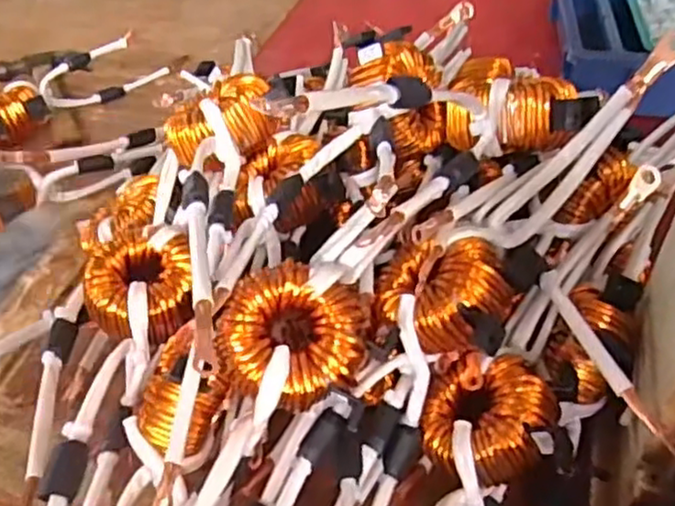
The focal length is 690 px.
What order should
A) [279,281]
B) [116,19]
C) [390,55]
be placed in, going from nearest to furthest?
[279,281]
[390,55]
[116,19]

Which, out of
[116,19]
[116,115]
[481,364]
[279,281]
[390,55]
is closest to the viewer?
[279,281]

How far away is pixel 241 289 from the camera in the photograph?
37.7 cm

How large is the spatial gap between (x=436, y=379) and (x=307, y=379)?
0.347 ft

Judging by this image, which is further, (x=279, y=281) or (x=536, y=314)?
(x=536, y=314)

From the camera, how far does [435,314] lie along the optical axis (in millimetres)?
403

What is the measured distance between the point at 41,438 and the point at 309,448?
0.500 feet

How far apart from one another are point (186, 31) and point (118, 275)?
55.4 cm

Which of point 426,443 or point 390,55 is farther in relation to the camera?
point 390,55

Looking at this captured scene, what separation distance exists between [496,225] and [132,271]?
0.798ft

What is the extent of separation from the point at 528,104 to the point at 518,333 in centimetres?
14.8

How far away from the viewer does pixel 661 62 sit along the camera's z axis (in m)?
0.421

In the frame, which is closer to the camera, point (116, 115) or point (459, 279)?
point (459, 279)

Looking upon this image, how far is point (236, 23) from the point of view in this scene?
0.921 metres

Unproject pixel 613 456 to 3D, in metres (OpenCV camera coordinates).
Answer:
(0.175, 0.129, 0.437)

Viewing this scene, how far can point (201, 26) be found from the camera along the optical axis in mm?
919

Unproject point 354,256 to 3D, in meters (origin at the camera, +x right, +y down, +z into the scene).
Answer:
(0.010, 0.002, 0.413)

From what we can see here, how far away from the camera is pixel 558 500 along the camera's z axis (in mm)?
429

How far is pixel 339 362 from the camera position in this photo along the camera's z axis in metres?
0.371

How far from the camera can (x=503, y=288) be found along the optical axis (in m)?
0.406

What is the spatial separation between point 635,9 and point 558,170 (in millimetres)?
466

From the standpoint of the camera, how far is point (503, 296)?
40.6cm

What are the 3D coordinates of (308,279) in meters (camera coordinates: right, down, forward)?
(-0.016, 0.014, 0.380)
